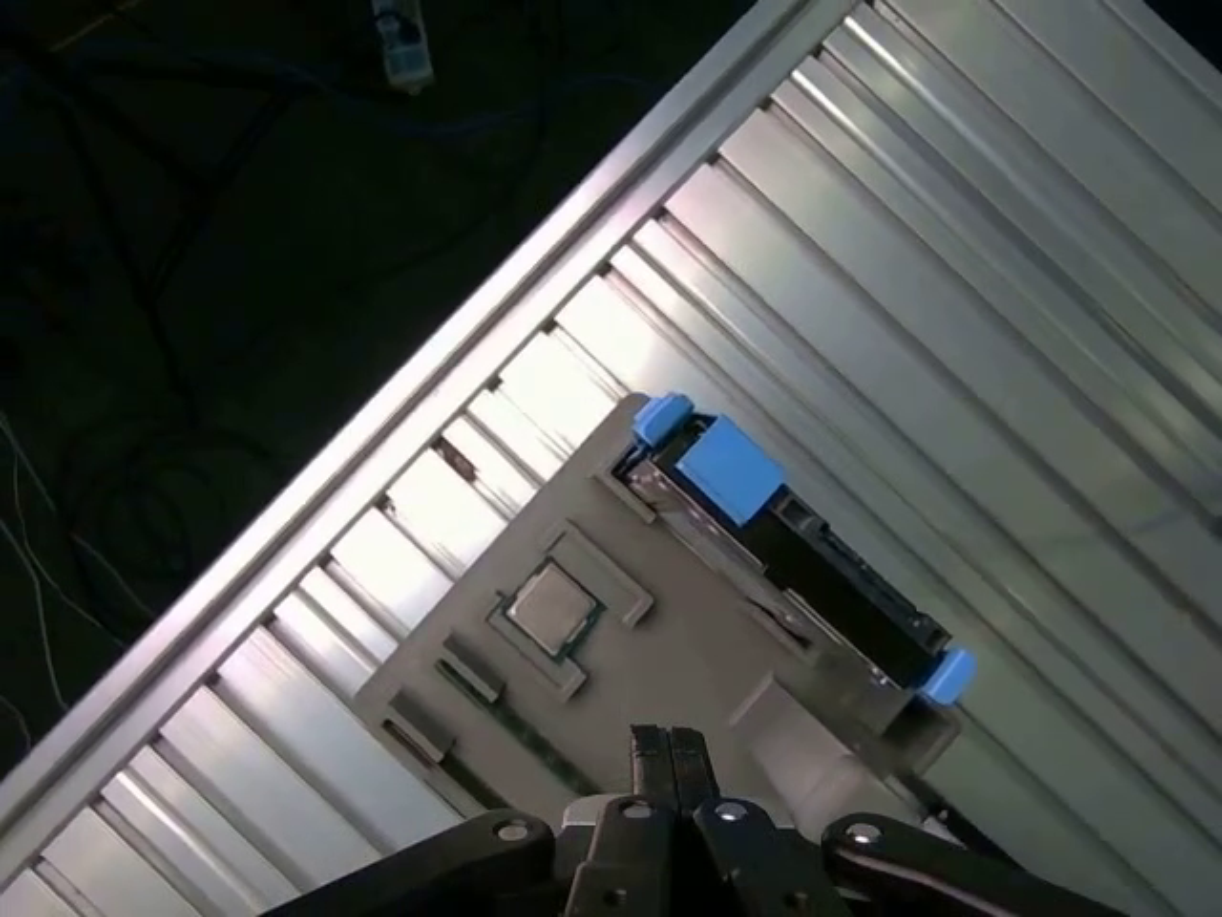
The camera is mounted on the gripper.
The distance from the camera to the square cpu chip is 14.0 inches.
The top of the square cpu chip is 0.8 inches above the work surface.
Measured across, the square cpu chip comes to 1.3 inches.
